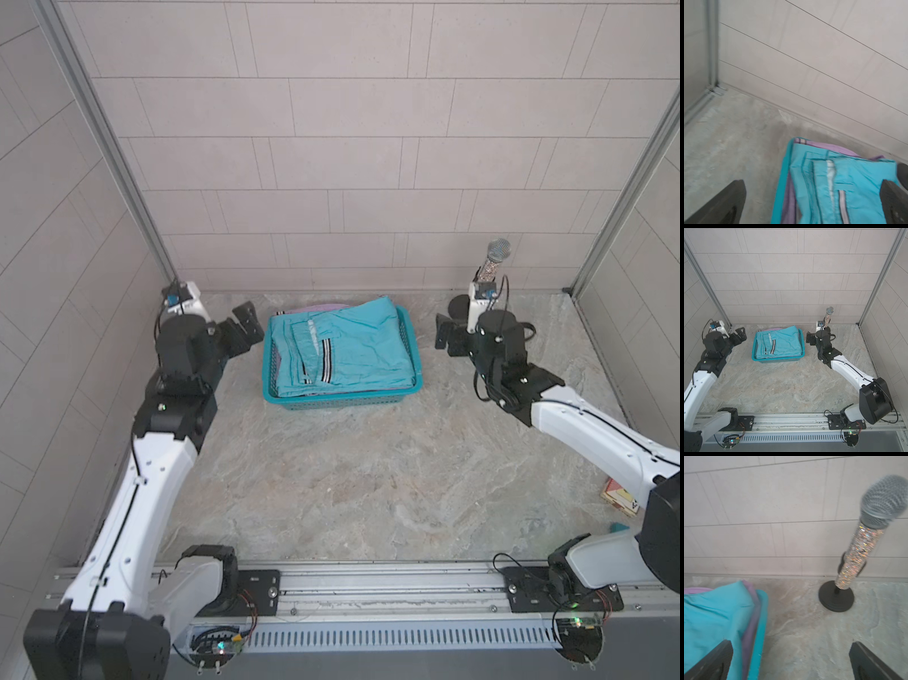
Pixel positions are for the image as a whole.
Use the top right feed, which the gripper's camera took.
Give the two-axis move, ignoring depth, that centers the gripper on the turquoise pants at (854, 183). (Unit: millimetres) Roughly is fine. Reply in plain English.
Needs 94 mm right and 244 mm down to point at the turquoise pants at (854, 183).
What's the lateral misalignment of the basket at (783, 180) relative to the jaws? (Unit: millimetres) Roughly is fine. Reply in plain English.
Around 65 mm left.
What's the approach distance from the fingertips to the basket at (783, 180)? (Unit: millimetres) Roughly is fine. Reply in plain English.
Still 128 mm.
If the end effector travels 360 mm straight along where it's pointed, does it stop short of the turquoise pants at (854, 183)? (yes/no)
no
